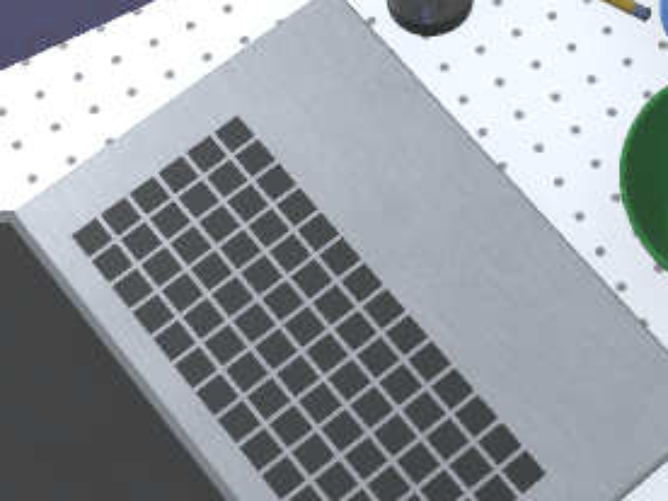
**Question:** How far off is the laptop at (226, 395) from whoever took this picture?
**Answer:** about 37 inches

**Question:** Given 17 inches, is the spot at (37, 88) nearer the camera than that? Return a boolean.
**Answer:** false

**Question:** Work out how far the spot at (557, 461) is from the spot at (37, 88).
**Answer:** about 14 inches

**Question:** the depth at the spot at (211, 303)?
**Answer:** about 37 inches

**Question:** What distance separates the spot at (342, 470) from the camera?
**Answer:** about 36 inches

